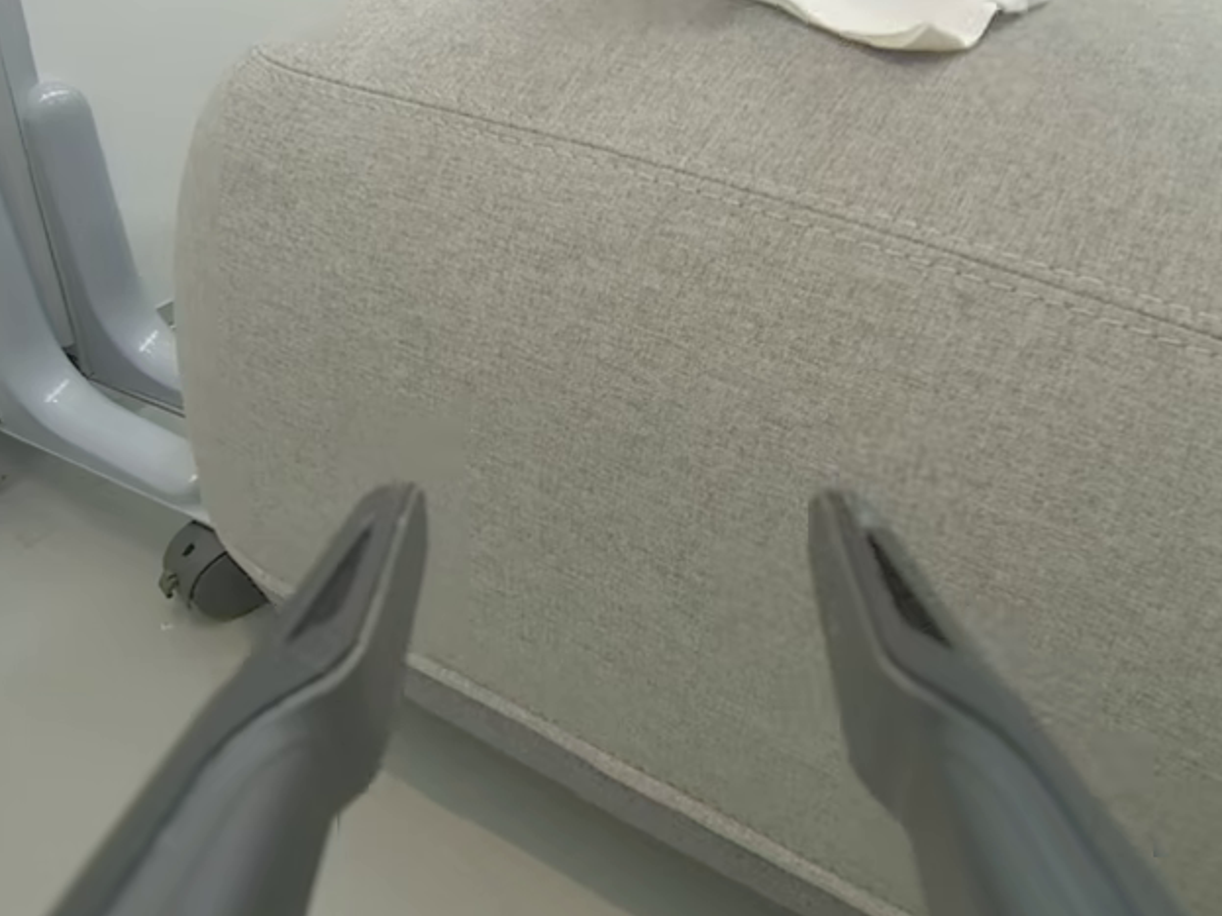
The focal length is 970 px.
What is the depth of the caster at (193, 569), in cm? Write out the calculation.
Actual size: about 5.5 cm
Opposite edges: (171, 541), (233, 619)
Apparent size = sqrt((233 - 171)^2 + (619 - 541)^2) = 100 px
Distance = focal length * actual size / apparent size = 970 * 5.5 / 100 = 53.4 cm
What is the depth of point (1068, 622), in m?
0.237
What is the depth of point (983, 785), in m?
0.076
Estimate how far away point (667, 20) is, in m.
0.301
